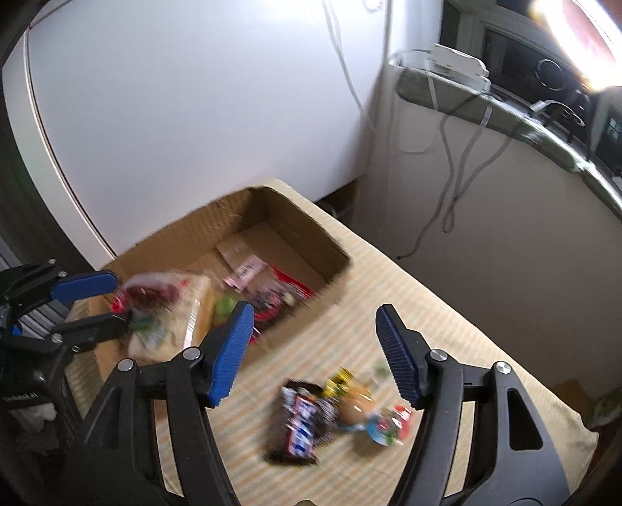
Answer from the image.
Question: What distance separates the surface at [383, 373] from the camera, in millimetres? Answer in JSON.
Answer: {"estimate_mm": 202}

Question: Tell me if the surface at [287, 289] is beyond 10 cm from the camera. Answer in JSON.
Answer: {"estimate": true}

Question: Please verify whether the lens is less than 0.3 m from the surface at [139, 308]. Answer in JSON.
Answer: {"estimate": true}

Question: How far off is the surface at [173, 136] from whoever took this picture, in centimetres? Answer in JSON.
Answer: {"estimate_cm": 25.7}

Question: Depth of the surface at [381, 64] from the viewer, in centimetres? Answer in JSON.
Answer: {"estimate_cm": 41.8}

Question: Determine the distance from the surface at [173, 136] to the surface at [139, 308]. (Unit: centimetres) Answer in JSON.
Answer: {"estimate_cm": 22.3}

